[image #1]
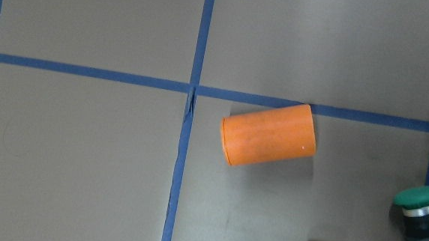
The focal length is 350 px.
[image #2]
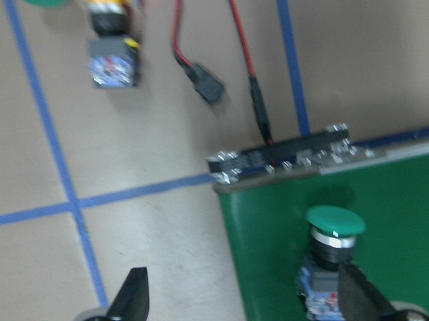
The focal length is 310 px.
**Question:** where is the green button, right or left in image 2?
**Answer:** right

